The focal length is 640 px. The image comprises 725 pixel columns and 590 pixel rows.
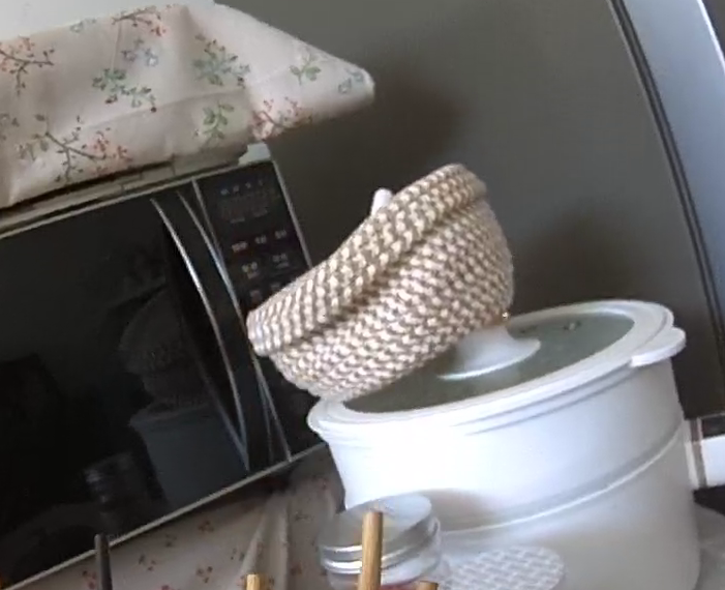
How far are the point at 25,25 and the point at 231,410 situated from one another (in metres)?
0.610

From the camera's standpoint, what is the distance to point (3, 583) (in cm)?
47.4

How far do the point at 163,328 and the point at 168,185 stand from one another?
0.113 metres

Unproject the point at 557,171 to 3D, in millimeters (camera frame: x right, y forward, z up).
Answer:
(170, 643, 110)

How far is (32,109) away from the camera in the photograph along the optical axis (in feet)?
1.688

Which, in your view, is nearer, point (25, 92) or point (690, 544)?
point (690, 544)

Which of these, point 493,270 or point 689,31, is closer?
point 493,270

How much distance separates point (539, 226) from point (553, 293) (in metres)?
0.062

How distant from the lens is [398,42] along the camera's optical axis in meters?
0.749

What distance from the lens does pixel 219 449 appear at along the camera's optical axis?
58.7cm

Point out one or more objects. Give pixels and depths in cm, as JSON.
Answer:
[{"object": "white pot", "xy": [553, 476], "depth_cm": 37.3}, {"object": "microwave", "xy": [16, 424], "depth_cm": 49.7}]

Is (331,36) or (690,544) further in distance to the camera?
(331,36)

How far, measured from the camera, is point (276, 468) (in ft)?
2.010

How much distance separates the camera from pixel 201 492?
1.885ft

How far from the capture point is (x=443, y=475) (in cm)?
38.2

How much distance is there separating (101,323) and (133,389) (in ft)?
0.184

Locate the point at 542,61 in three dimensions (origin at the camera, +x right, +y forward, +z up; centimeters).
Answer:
(15.6, 61.9, 20.2)

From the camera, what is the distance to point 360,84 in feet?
2.022
